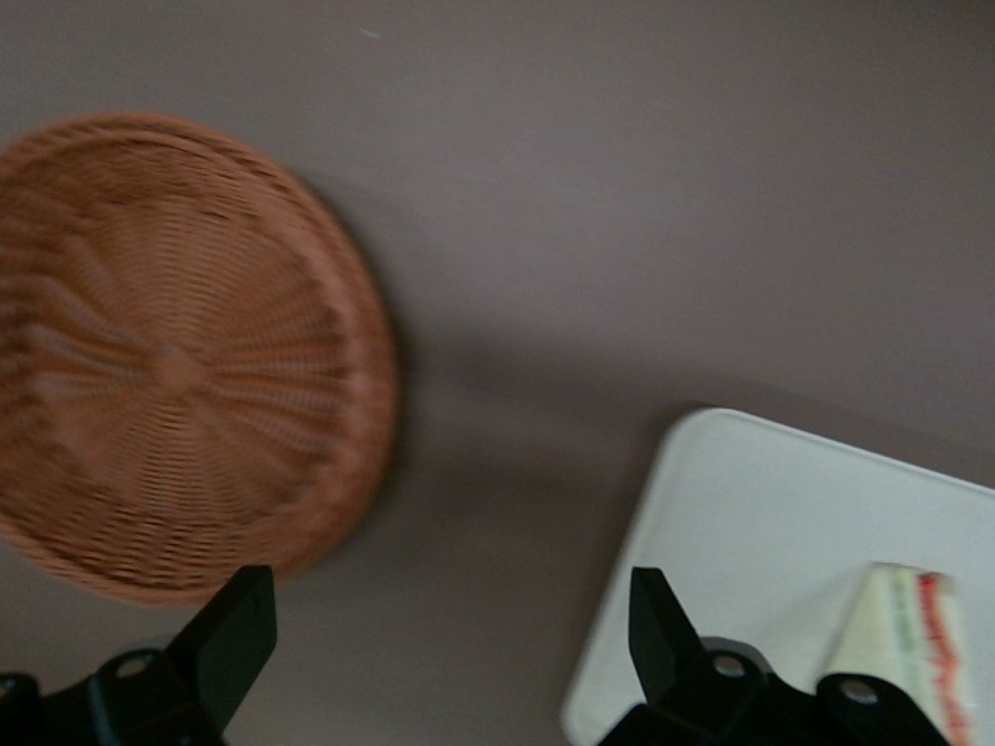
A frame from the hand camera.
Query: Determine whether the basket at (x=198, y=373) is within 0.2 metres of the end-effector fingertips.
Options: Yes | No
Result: No
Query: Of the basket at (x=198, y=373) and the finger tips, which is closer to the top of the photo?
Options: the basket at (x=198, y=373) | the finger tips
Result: the basket at (x=198, y=373)
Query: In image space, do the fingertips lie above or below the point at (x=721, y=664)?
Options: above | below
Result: above
